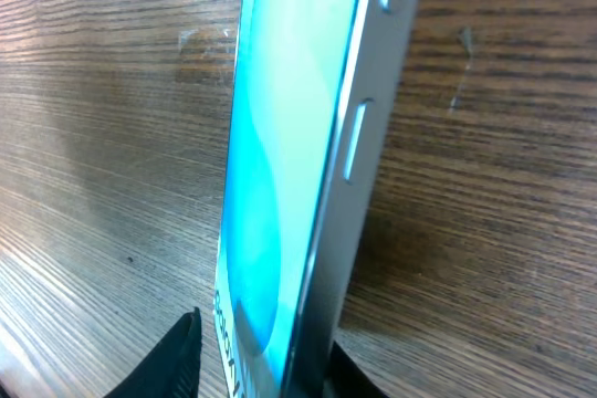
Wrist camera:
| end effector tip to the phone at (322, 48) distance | 7 centimetres |
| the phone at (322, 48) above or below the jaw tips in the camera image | above |
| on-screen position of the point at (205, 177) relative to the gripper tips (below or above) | above |
